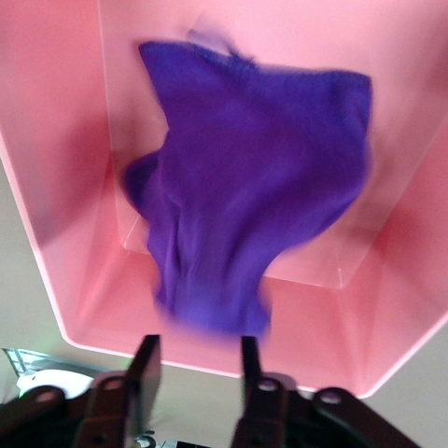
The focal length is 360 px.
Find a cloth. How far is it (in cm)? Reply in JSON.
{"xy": [259, 163], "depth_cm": 21.4}
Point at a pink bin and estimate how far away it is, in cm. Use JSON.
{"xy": [359, 296], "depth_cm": 30.6}
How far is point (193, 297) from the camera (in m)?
0.24
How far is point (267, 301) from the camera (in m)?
0.33
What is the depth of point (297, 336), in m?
0.31
